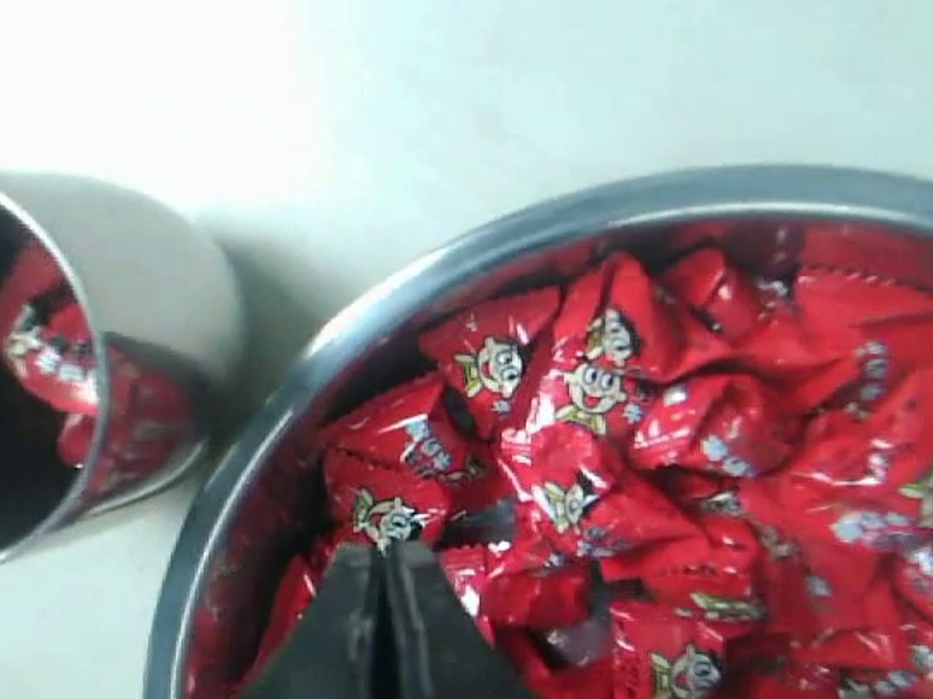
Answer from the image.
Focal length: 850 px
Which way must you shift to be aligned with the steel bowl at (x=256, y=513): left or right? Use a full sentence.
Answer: In the photo, the steel bowl at (x=256, y=513) is found to the left of the gripper.
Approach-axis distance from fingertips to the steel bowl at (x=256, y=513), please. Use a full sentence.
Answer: Looking down the gripper's axis, the fingertips are behind the steel bowl at (x=256, y=513) by 0.057 meters.
